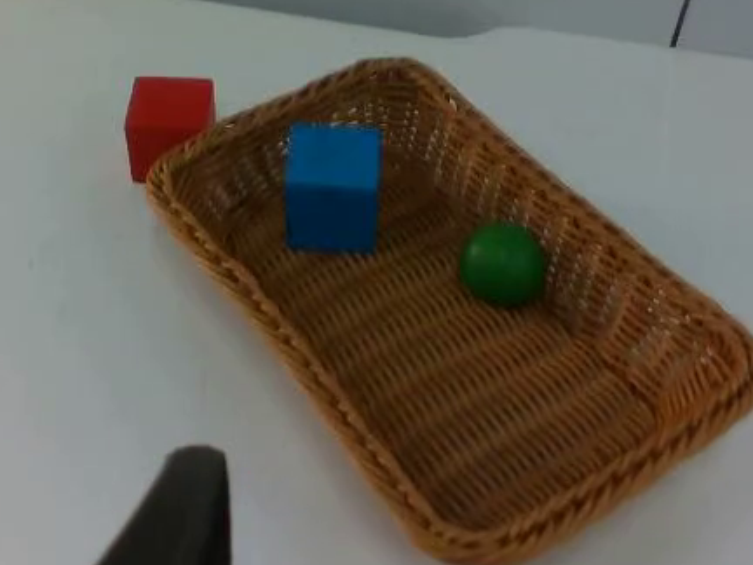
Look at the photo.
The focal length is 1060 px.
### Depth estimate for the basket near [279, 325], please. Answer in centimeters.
49.7 cm

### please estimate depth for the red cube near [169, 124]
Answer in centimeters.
62.3 cm

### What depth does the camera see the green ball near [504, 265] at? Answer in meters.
0.546 m

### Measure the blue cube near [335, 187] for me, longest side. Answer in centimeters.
7.0 cm

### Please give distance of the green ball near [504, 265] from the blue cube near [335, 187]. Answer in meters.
0.096 m

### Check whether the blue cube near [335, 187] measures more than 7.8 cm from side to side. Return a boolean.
False

